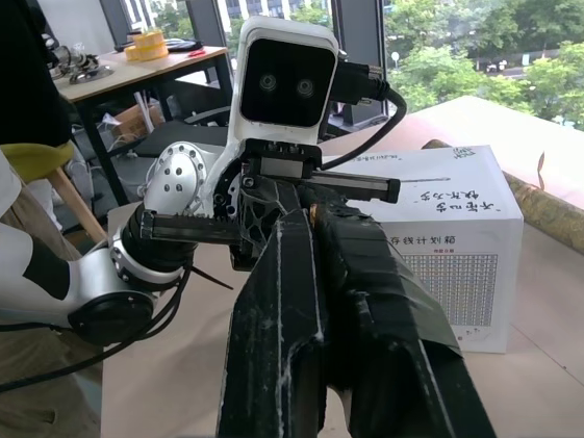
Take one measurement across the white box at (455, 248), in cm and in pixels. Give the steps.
Physical size ≈ 17.7 cm
Opposite edges: (407, 152), (505, 347)
Size in the image = √((505 - 407)² + (347 - 152)²) = 218 px
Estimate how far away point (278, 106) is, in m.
0.193
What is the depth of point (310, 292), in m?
0.062
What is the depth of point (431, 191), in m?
0.318
